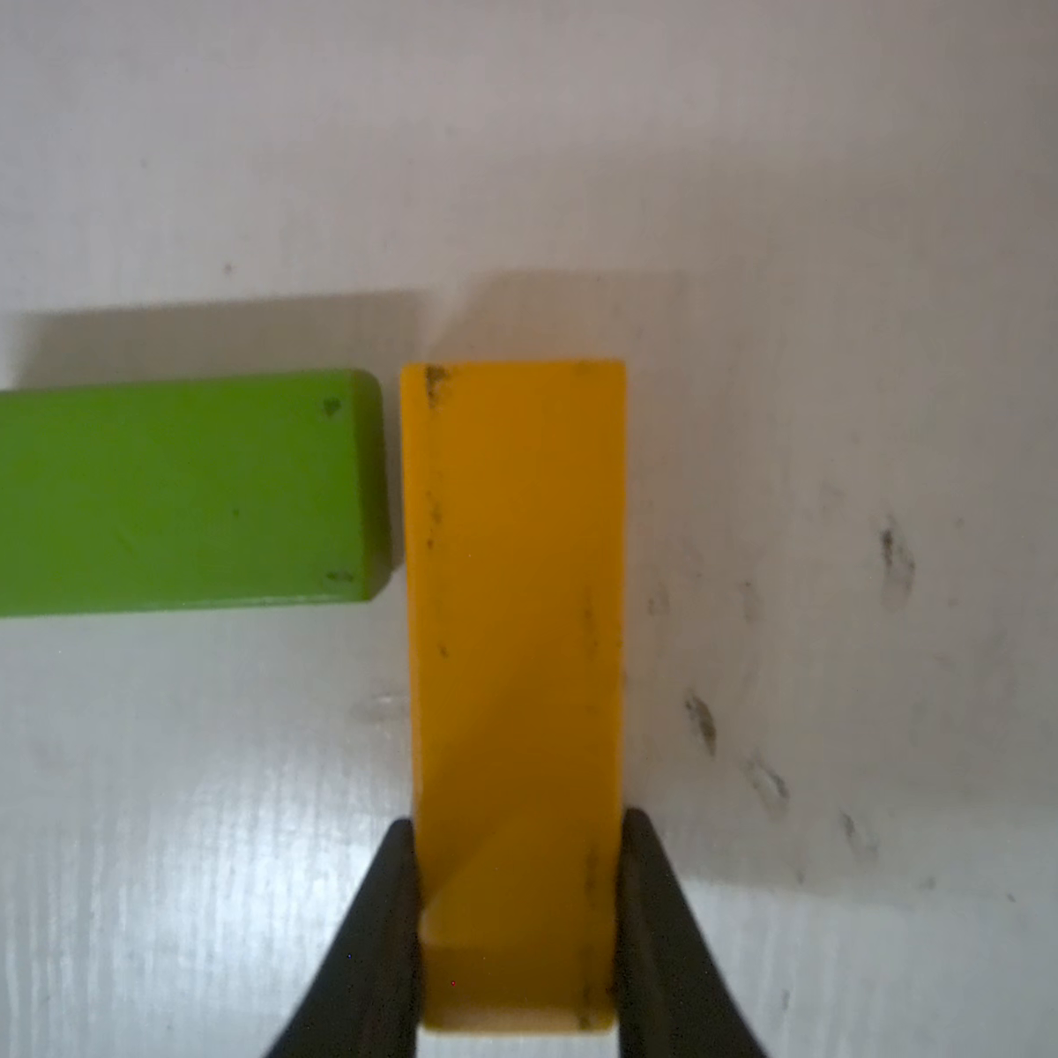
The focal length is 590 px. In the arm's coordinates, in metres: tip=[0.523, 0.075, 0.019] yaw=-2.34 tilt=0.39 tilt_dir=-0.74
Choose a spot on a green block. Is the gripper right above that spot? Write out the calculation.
Green block: at (159, 494)
Spot straight below the gripper: (496, 859)
Gap right in the picture ≈ -0.043 m
Gap up in the picture ≈ 0.054 m
Picture right, in the arm's axes = (cos(yaw), sin(yaw)) = (cos(-2.34), sin(-2.34)) = (-0.696, -0.718)
Picture up, in the arm's axes = (-sin(yaw), cos(yaw)) = (0.718, -0.696)
Move = gap right * picture right + gap up * picture up = -0.043 * (-0.696, -0.718) + 0.054 * (0.718, -0.696) = (0.069, -0.007) m
Target = tip + move = (0.523, 0.075) + (0.069, -0.007) = (0.592, 0.068) m
Distance to move = sqrt(0.069^2 + (-0.007)^2) = 0.069 m
Lined up (within 0.02 m)? 0.069 >= 0.02, so no
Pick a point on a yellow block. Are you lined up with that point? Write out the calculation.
Yellow block: at (534, 670)
Spot straight below the gripper: (496, 859)
Gap right in the picture ≈ 0.006 m
Gap up in the picture ≈ 0.035 m
Picture right, in the arm's axes = (cos(yaw), sin(yaw)) = (cos(-2.34), sin(-2.34)) = (-0.696, -0.718)
Picture up, in the arm's axes = (-sin(yaw), cos(yaw)) = (0.718, -0.696)
Move = gap right * picture right + gap up * picture up = 0.006 * (-0.696, -0.718) + 0.035 * (0.718, -0.696) = (0.021, -0.029) m
Target = tip + move = (0.523, 0.075) + (0.021, -0.029) = (0.544, 0.046) m
Distance to move = sqrt(0.021^2 + (-0.029)^2) = 0.036 m
Lined up (within 0.02 m)? 0.036 >= 0.02, so no
